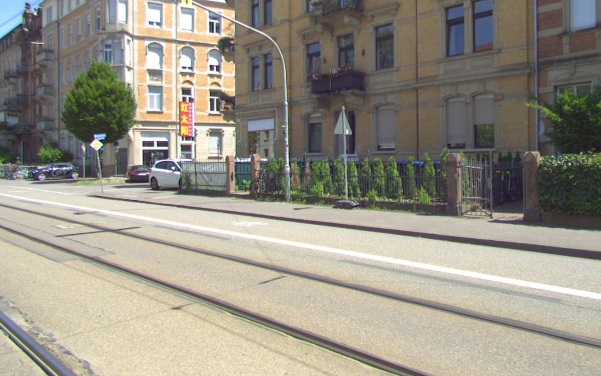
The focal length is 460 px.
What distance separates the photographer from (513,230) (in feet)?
32.6

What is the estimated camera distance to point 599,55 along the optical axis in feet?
45.2

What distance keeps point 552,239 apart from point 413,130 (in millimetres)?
11033

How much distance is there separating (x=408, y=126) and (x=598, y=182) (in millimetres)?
10841

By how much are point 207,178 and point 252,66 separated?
10.1 metres

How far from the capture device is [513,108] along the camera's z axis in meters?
15.8

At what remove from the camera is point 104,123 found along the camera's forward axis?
3596 cm

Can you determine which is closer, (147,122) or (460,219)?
(460,219)

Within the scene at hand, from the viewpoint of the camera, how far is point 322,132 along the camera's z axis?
913 inches

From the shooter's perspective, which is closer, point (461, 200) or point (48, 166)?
point (461, 200)

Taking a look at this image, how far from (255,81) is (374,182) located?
51.8 ft

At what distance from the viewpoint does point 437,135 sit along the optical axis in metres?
18.2

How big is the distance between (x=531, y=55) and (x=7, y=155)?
2414 inches

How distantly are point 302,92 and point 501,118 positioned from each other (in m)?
11.0

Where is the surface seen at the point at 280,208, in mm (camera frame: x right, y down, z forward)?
(-657, 675, 16266)

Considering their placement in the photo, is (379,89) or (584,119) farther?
(379,89)

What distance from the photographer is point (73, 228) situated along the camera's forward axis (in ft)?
41.8

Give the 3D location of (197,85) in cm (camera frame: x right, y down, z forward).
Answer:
(-984, -957, 4464)

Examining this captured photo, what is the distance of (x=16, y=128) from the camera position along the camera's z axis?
2487 inches

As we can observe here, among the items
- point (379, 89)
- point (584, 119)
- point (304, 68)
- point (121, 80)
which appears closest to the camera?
point (584, 119)

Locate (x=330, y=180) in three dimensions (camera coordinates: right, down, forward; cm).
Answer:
(97, -25, 1460)

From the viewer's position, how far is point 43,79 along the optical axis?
2178 inches

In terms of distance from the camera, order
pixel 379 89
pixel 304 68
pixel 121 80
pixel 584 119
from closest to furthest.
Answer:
pixel 584 119, pixel 379 89, pixel 304 68, pixel 121 80
